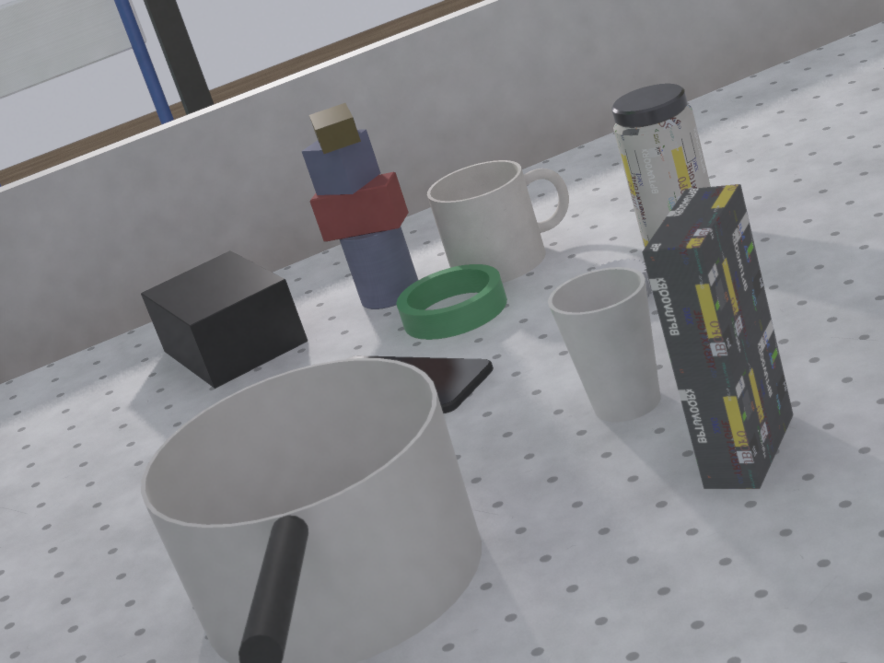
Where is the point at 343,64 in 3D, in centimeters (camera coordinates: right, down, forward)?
(-10.4, -28.1, 167.9)

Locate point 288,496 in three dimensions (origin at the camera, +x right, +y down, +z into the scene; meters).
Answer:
(-0.110, 0.119, 1.144)

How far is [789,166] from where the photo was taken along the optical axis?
4.882ft

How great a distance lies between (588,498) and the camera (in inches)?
42.25

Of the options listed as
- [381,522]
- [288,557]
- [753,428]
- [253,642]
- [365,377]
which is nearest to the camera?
[253,642]

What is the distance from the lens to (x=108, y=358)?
1.554m

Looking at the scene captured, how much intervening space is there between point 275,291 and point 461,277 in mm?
167

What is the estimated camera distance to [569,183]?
1.615 metres

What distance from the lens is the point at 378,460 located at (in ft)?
3.720

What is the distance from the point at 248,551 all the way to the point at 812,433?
0.387 meters

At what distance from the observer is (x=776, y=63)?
6.073ft

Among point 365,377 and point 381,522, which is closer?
point 381,522

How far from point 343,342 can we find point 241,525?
1.637 ft

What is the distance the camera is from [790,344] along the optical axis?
46.53 inches

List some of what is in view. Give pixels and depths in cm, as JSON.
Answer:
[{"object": "cup", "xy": [610, 340], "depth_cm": 111.5}, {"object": "box", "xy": [225, 318], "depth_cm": 140.3}]

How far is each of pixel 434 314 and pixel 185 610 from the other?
0.376 metres

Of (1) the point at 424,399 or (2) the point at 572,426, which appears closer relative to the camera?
(1) the point at 424,399

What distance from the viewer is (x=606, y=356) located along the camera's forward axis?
112.3 cm
